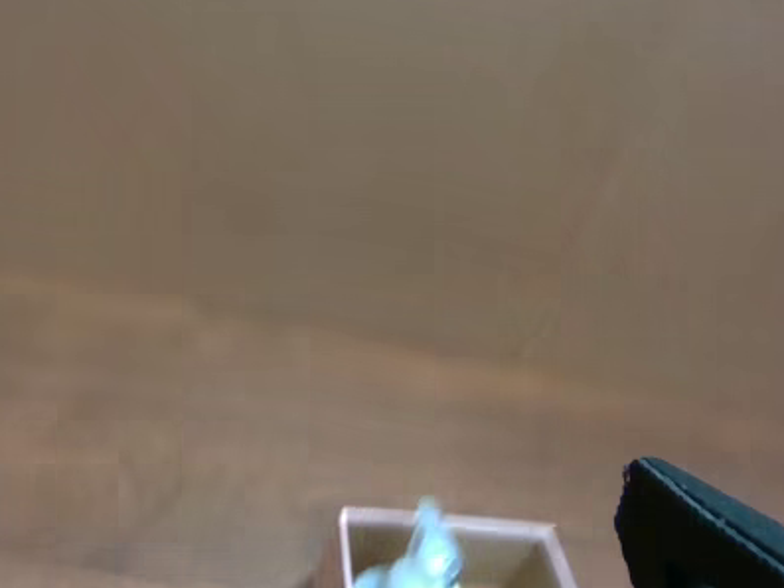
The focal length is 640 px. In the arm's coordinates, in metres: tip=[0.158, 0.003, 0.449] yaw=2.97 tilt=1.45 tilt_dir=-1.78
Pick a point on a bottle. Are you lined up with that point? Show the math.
Bottle: at (417, 563)
Going straight down, the gripper lands: below the picture
Error right in the picture: about 0.158 m
Error up in the picture: about 0.187 m
Picture right, in the arm's axes = (cos(yaw), sin(yaw)) = (cos(2.97), sin(2.97)) = (-0.985, 0.171)
Picture up, in the arm's axes = (-sin(yaw), cos(yaw)) = (-0.171, -0.985)
Move = error right * picture right + error up * picture up = 0.158 * (-0.985, 0.171) + 0.187 * (-0.171, -0.985) = (-0.188, -0.157) m
Target = tip + move = (0.158, 0.003) + (-0.188, -0.157) = (-0.030, -0.154) m
Distance to move = sqrt((-0.188)^2 + (-0.157)^2) = 0.245 m
Lined up (within 0.02 m)? 0.245 >= 0.02, so no
